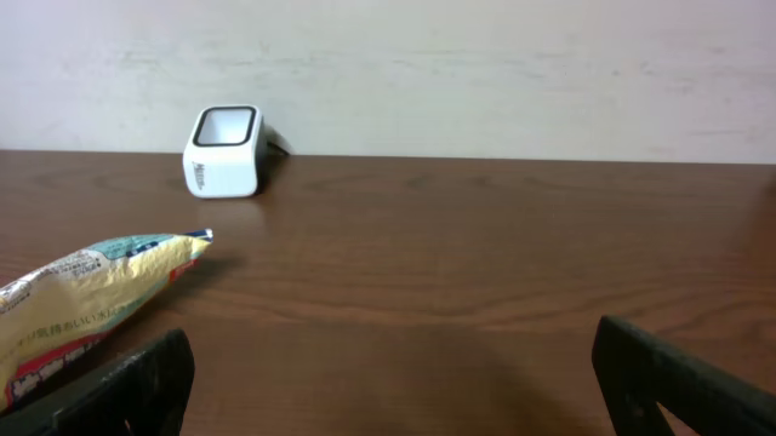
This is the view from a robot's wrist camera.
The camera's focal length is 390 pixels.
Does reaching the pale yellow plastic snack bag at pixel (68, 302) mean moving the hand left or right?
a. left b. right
a
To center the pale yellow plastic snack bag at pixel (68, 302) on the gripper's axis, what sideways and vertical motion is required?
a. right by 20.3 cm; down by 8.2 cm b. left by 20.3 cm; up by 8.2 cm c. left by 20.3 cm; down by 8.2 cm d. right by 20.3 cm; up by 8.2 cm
c
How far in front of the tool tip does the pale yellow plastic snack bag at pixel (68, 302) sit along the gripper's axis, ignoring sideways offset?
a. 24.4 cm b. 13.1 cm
b
